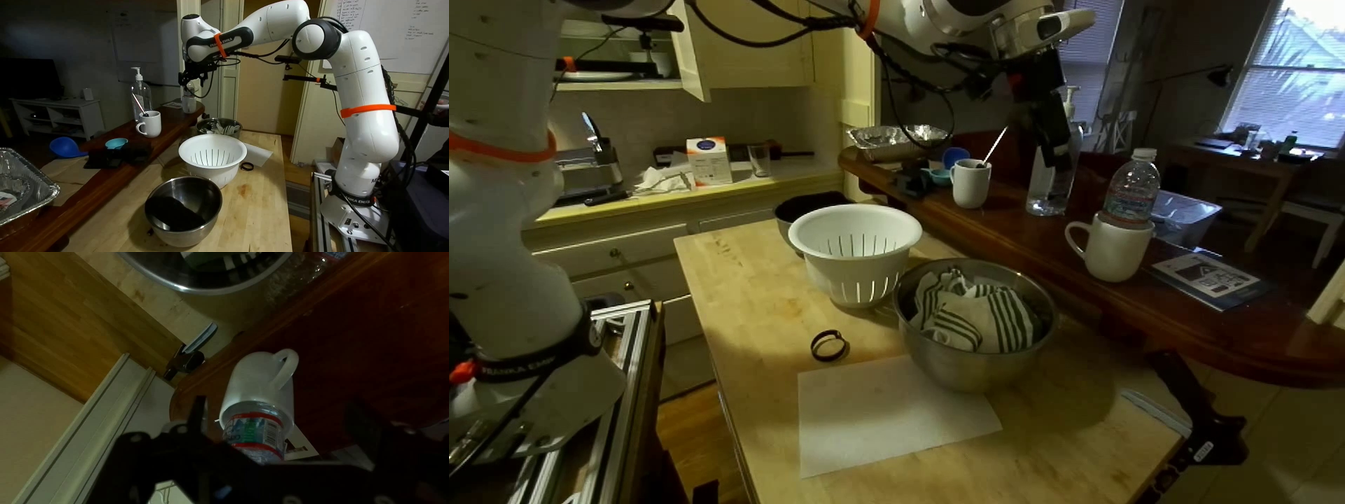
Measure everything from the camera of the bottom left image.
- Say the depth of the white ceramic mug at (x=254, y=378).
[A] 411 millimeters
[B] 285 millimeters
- B
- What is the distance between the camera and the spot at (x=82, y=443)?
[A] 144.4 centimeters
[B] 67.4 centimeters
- A
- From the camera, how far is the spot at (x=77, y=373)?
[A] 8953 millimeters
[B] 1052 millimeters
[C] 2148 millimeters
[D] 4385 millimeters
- C
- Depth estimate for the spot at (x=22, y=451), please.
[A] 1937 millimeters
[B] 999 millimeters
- A
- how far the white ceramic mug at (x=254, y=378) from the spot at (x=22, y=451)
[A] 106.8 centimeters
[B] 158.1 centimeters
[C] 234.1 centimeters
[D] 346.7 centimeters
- C
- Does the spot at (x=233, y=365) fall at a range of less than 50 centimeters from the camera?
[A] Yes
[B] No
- A
